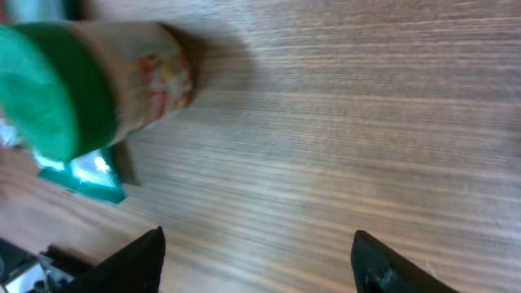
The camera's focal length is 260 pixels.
If the green-lidded container at <96, 80> were pushed to the left in the image, would it end up nearer the photo's centre?
1) yes 2) no

2)

Relative to the green-lidded container at <96, 80>, is the camera's pointing error a rightward one?
1) yes 2) no

1)

